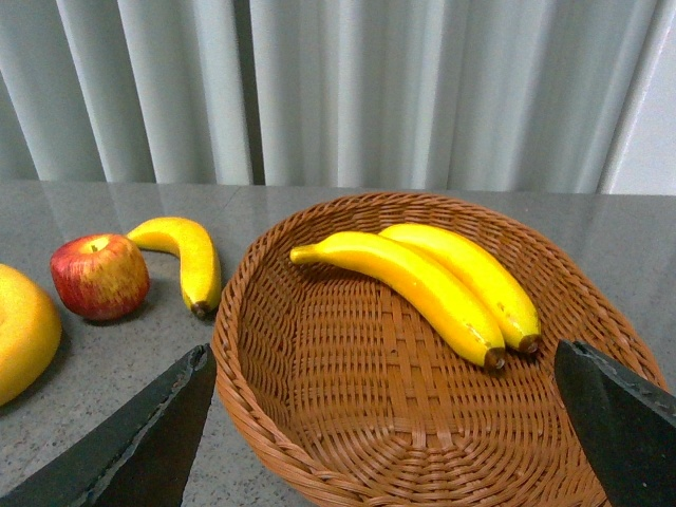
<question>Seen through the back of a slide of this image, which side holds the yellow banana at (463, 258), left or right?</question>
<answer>left</answer>
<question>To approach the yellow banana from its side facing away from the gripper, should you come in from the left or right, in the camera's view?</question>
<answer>right</answer>
